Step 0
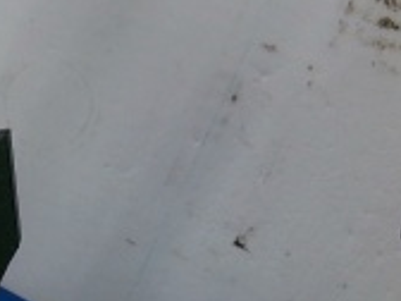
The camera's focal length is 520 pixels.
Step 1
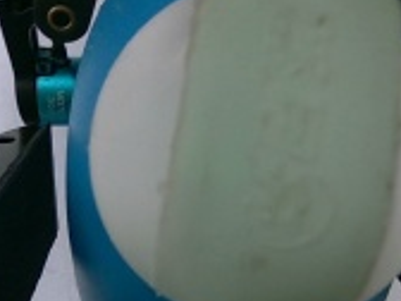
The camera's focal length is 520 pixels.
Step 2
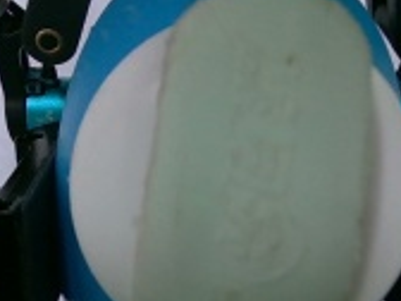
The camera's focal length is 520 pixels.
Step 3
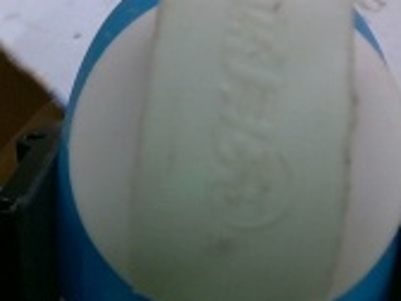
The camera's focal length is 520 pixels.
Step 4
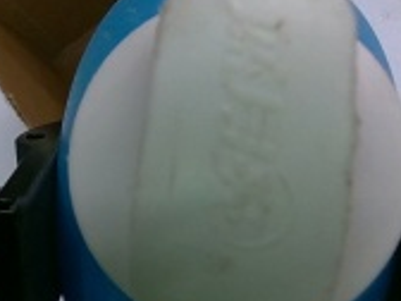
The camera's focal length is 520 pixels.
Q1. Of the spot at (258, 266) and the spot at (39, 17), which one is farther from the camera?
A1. the spot at (39, 17)

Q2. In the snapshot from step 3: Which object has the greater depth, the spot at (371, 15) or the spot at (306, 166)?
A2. the spot at (371, 15)

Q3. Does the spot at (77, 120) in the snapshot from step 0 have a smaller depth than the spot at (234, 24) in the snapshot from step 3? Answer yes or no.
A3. no

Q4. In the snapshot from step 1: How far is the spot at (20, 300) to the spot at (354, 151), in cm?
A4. approx. 6.1 cm

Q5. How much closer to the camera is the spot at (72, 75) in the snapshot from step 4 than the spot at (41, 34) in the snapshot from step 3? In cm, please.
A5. 7.8 cm

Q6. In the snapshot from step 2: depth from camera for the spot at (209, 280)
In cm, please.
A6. approx. 6.2 cm

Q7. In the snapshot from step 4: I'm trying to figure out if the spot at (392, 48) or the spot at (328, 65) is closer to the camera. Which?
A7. the spot at (328, 65)

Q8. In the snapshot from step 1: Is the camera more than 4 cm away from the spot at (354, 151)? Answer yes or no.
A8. yes

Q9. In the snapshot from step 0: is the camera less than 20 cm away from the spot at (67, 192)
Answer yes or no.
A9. no

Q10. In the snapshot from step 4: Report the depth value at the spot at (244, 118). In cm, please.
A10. approx. 6.2 cm

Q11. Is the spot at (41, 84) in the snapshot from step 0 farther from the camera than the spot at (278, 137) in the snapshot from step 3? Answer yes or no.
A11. yes

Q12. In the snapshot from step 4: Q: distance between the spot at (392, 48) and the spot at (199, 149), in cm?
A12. approx. 35.2 cm

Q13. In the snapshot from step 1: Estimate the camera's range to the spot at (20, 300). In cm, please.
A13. approx. 8.8 cm

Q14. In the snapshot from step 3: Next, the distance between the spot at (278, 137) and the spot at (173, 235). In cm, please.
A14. approx. 1.7 cm

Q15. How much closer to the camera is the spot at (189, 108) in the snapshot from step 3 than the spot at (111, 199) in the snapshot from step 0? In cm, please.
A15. 21.3 cm

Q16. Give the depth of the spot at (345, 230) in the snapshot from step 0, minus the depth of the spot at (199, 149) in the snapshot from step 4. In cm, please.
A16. 20.8 cm

